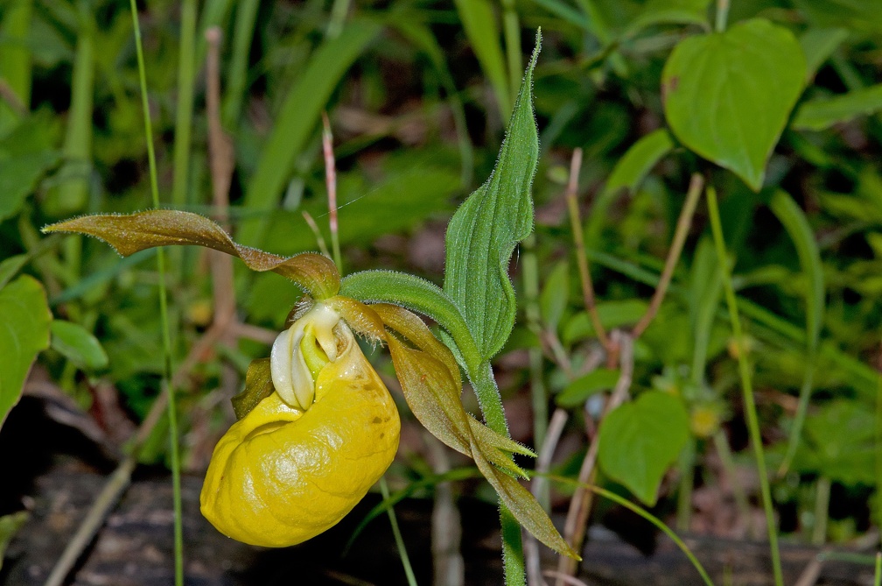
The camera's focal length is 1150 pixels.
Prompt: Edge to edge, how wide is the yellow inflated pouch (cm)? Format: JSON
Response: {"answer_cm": 2.5}

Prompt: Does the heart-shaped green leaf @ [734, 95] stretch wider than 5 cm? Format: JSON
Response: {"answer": false}

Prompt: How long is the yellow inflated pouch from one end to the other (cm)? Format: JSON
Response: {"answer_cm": 3.9}

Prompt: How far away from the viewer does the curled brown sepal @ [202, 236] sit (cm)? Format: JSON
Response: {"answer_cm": 19.4}

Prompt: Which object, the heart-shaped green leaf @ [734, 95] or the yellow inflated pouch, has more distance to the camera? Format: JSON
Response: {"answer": "heart-shaped green leaf"}

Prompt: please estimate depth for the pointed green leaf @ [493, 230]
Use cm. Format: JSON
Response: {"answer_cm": 19.5}

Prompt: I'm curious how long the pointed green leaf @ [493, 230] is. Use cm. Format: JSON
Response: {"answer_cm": 5.4}

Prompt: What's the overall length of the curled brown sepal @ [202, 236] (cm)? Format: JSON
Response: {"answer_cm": 5.0}

